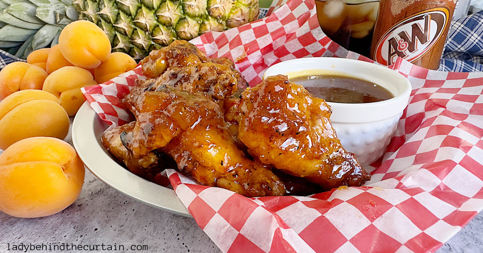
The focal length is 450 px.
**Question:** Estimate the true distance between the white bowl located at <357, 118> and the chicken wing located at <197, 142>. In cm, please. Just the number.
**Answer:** 10.4

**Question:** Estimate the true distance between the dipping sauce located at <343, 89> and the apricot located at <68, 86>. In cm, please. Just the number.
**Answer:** 21.8

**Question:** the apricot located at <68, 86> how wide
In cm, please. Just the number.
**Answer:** 4.3

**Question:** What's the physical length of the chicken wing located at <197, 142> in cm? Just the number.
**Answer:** 9.6

